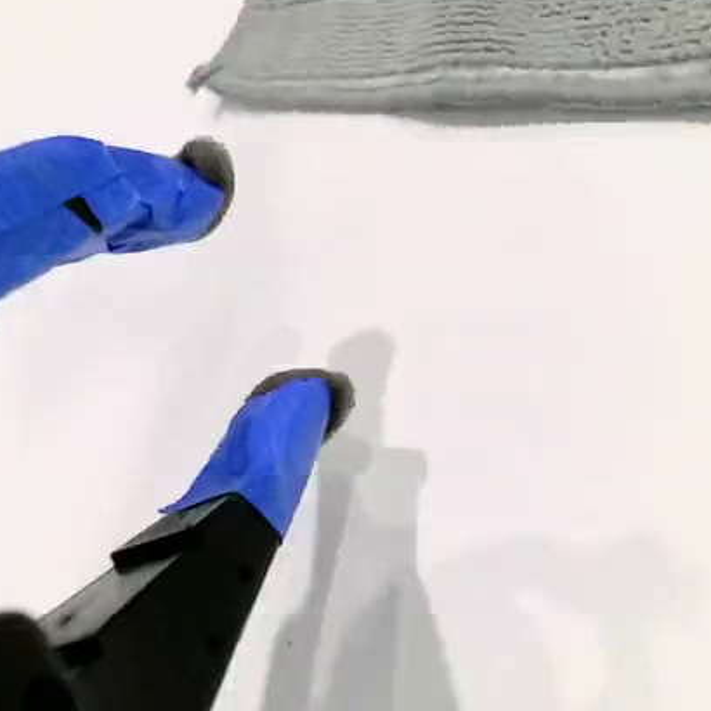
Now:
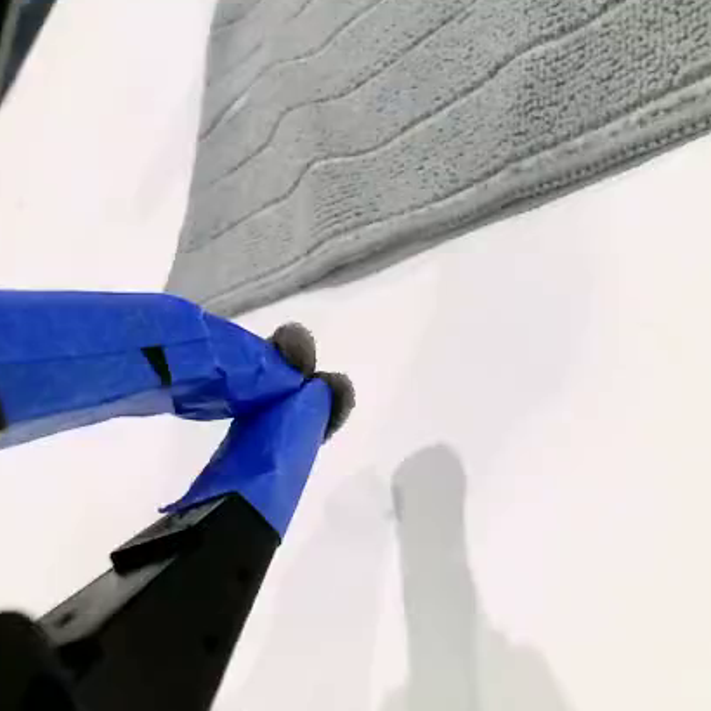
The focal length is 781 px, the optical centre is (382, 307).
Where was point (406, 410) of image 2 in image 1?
[483, 303]
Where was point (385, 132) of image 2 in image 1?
out of view
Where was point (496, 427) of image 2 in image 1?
[587, 366]
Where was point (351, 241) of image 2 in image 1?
[470, 80]
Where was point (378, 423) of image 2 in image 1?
[446, 304]
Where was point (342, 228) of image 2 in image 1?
[464, 59]
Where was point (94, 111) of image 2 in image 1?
out of view
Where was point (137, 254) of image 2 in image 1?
out of view
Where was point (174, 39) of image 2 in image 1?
out of view
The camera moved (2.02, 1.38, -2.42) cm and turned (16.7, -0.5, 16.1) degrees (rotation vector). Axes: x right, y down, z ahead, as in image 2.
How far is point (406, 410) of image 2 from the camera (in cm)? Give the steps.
In image 1: (483, 303)
Lens distortion: small
Without the rotation = (483, 303) rotated by (-16.7, 0.5, -16.1) degrees = (521, 503)
Parallax in x = 521 - 406 = 115 px
Pixels from centre = 521 - 382 = 139 px
Depth = (focal length * move right - pixels from centre * move ahead) / parallax = (781 * 2.02 - 139 * (-2.42)) / 115 = (1577.62 - (-336.38)) / 115 = 1914 / 115 = 16.6 cm
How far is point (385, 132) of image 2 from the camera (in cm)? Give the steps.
In image 1: out of view, so can't triangulate
Estimated depth: about 19.6 cm
